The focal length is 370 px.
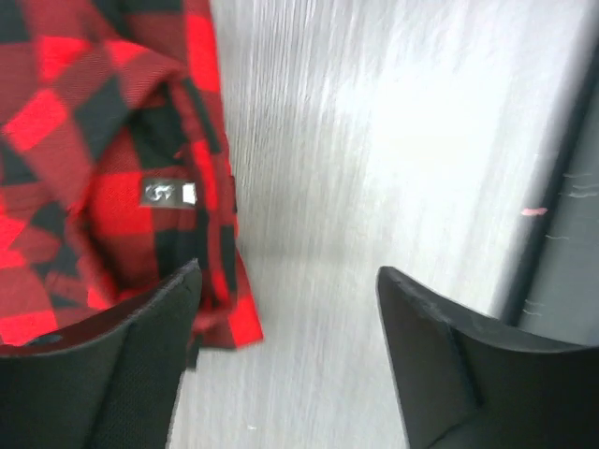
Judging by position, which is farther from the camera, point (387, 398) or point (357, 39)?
point (387, 398)

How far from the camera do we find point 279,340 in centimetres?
28.9

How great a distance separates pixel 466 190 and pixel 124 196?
0.224m

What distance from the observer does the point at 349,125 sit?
9.44 inches

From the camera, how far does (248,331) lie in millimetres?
261

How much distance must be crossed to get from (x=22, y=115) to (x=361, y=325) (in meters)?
0.258

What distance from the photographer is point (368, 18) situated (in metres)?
0.221

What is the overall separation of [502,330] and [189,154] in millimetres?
175

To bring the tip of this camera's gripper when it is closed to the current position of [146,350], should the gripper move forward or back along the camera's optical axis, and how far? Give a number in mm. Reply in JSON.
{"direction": "back", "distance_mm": 54}

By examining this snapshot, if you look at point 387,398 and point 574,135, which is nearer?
point 574,135

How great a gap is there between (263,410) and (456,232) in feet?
0.702

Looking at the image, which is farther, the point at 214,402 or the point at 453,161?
the point at 214,402

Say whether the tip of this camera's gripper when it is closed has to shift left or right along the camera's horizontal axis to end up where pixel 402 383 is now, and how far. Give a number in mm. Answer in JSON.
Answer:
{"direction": "right", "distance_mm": 36}

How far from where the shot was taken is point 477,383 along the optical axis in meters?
0.071

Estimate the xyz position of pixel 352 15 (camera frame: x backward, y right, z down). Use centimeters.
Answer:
(-22.0, 3.1, -12.8)

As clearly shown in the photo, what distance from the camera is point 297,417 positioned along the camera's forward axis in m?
0.313

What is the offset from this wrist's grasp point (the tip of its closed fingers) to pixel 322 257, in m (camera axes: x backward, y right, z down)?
(-0.119, 0.019, 0.004)

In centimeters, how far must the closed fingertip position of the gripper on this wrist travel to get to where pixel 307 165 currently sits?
11.5

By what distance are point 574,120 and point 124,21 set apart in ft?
0.929

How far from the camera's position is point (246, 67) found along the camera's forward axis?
0.229 meters

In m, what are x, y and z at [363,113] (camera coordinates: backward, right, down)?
(-0.238, 0.041, -0.073)

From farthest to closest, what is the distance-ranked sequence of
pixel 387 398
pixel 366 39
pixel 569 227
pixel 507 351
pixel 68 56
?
pixel 387 398 > pixel 569 227 > pixel 366 39 > pixel 68 56 > pixel 507 351

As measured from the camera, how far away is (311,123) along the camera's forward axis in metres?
0.240

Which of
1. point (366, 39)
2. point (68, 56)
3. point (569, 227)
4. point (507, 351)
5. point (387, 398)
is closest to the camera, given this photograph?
point (507, 351)

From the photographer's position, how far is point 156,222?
230 mm

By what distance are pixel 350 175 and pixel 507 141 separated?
0.350 ft

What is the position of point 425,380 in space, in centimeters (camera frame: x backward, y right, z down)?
(-9.8, 3.4, 4.1)
